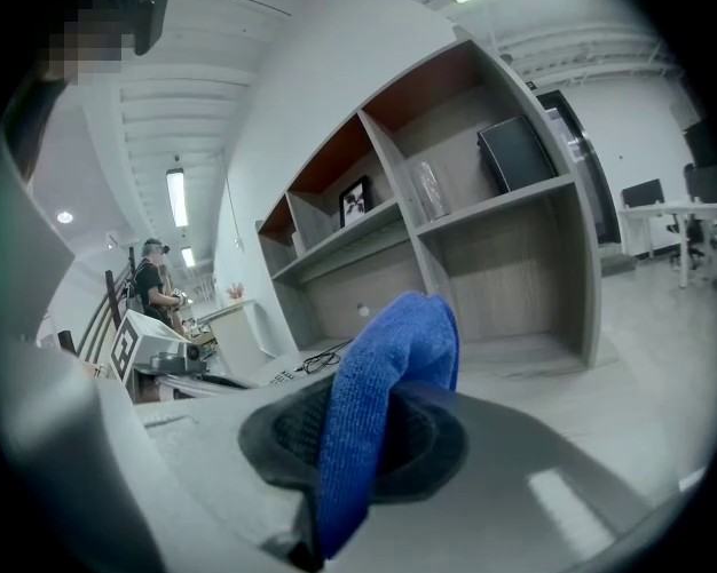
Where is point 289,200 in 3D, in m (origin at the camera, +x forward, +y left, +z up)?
(0.461, 0.205, 0.255)

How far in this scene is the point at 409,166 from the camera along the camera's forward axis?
34.9 cm

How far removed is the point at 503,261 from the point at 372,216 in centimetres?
28.5

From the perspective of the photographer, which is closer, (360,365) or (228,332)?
(360,365)

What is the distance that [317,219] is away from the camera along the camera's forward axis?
52.7 cm

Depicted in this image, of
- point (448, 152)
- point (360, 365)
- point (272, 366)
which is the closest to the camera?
point (360, 365)

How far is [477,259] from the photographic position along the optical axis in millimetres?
328

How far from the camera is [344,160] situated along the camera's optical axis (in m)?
0.412

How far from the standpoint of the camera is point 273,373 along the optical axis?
1.796 feet

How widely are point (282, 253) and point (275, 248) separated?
3.8 centimetres

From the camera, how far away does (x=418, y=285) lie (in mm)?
434

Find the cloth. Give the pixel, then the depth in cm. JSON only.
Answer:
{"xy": [385, 396], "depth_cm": 7.4}

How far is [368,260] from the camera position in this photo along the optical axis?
515mm

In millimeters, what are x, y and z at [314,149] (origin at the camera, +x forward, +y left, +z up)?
(566, 175, 544)

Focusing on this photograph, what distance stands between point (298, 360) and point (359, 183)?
634 millimetres

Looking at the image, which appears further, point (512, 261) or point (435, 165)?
point (435, 165)

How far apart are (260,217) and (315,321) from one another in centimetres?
82.0

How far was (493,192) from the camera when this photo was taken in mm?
266
